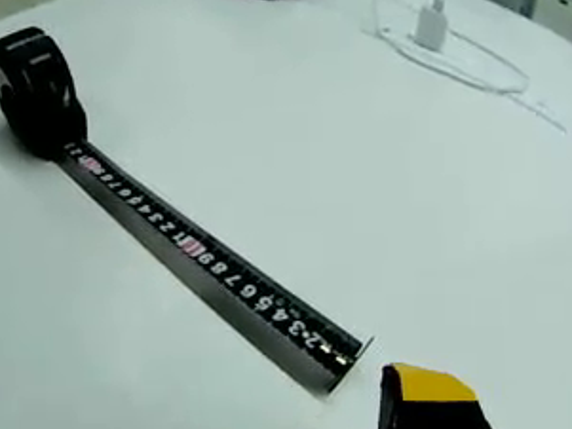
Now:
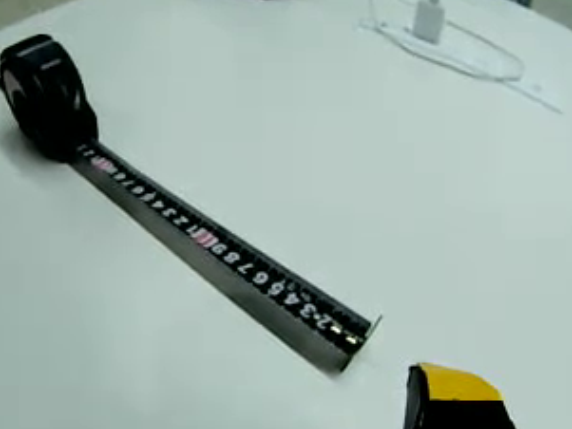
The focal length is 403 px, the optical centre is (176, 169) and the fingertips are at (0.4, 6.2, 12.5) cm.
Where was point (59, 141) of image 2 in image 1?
[46, 139]
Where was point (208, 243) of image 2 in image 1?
[194, 252]
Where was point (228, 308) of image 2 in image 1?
[215, 320]
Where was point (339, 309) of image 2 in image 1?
[329, 328]
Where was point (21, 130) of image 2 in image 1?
[9, 125]
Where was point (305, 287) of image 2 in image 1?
[294, 303]
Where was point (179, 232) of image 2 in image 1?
[165, 239]
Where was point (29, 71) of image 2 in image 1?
[18, 65]
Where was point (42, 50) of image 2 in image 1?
[32, 44]
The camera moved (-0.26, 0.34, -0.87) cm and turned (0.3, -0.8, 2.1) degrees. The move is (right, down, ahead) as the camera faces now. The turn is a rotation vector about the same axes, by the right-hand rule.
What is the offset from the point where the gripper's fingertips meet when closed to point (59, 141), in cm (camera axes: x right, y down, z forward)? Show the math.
In image 1: (46, 139)
Lens distortion: small
Without the rotation = (46, 139) rotated by (-0.3, 0.8, -2.1) degrees = (51, 146)
Parallax in x = 51 - 59 = -8 px, too small to triangulate
Depth ≈ 28.3 cm
Right of the camera ≈ -8.5 cm
Down from the camera ≈ -2.1 cm
From the fingertips = (right, down, depth) - fingertips = (-8.5, -2.1, 28.3) - (0.4, 6.2, 12.5) = (-8.9, -8.3, 15.8) cm
If I closed now, would that point be between the fingertips? no
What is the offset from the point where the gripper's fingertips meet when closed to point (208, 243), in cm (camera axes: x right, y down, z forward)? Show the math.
In image 1: (194, 252)
Lens distortion: small
Without the rotation = (194, 252) rotated by (-0.3, 0.8, -2.1) degrees = (203, 253)
Parallax in y = 253 - 243 = 10 px
Pixels from centre = 253 - 169 = 84 px
Depth = (focal length × move down - pixels from centre × move ahead) / parallax = (403 × 0.34 - 84 × (-0.87)) / 10 = (137.02 - (-73.08)) / 10 = 210.1 / 10 = 21.0 cm
Right of the camera = (x - centre x) × depth / focal length = (208 - 176) × 21.0 / 403 = 1.7 cm
Down from the camera = (y - centre y) × depth / focal length = (243 - 169) × 21.0 / 403 = 3.9 cm
From the fingertips = (right, down, depth) - fingertips = (1.7, 3.9, 21.0) - (0.4, 6.2, 12.5) = (1.3, -2.3, 8.5) cm
If I closed now, would that point be between the fingertips? no
